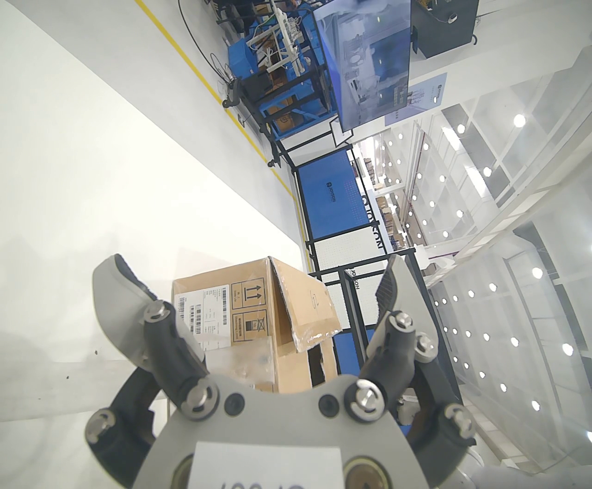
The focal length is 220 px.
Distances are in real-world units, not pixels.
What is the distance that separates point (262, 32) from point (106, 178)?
3.85m

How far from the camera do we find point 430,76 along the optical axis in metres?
2.81

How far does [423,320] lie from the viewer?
0.09 m

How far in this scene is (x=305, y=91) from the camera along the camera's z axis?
2725 millimetres

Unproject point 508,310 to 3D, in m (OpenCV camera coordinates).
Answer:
(4.499, 1.221, 4.115)

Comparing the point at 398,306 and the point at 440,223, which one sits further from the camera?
the point at 440,223

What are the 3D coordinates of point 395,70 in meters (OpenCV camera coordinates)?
(1.202, -1.906, 2.252)

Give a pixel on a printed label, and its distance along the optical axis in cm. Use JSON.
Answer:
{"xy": [208, 311], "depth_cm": 28.1}

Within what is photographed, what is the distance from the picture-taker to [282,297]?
0.910ft

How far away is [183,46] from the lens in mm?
1725

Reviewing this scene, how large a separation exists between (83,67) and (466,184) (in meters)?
5.61

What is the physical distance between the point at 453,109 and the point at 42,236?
5432 mm

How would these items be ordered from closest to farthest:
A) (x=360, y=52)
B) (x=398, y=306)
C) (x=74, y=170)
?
(x=398, y=306) < (x=74, y=170) < (x=360, y=52)

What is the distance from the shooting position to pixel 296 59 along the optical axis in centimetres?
248.6

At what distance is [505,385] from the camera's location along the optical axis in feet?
13.79

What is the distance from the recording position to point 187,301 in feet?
0.98

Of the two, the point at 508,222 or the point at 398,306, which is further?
the point at 508,222

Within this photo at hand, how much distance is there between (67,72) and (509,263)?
6070 millimetres
